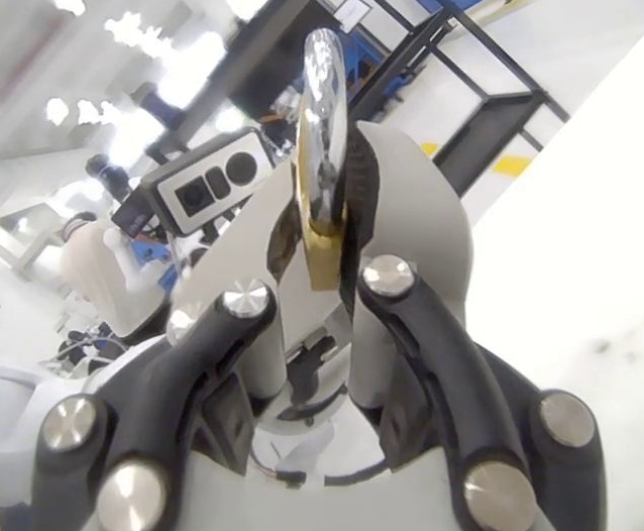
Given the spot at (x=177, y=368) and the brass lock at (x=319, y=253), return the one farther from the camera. the brass lock at (x=319, y=253)
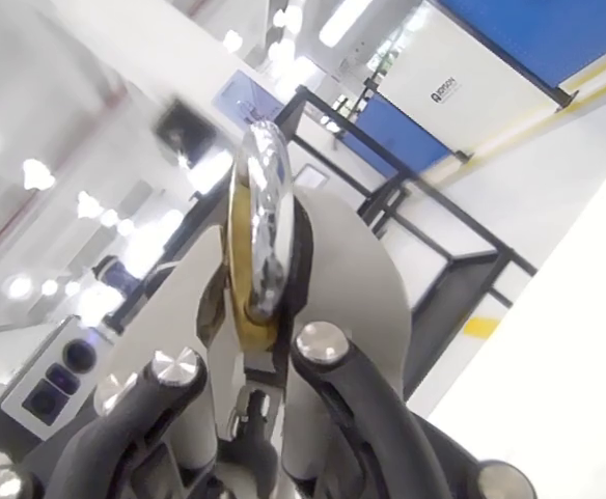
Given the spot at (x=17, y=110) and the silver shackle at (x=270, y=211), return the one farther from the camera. the spot at (x=17, y=110)
